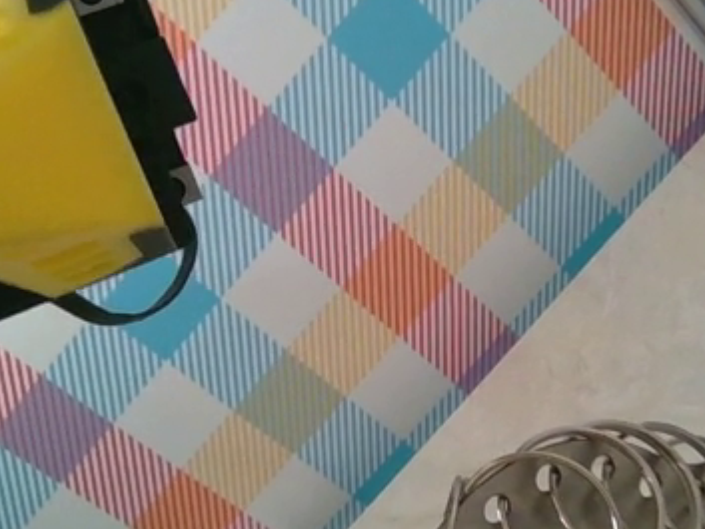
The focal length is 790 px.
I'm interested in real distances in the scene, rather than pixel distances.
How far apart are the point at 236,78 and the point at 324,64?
8.5 cm

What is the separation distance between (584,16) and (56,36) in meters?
0.785

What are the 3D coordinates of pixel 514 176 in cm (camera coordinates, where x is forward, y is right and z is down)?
(83.2, 17.0, -9.1)

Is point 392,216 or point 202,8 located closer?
point 202,8

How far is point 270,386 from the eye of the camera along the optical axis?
828mm

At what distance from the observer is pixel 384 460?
87.4 centimetres

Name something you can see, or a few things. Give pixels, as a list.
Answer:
- keyring [640, 492]

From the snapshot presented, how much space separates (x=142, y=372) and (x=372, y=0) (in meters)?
0.431

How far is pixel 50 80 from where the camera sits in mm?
106

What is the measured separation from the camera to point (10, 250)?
0.099 m

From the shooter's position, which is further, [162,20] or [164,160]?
[162,20]

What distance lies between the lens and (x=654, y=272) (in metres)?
0.699

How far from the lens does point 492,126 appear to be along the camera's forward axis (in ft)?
2.679

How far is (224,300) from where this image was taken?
2.621 ft

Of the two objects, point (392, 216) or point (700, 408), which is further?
point (392, 216)

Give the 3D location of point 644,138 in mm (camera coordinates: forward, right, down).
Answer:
(853, 316, -135)

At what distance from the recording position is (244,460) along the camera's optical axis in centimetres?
84.1

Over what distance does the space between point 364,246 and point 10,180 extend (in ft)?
2.357
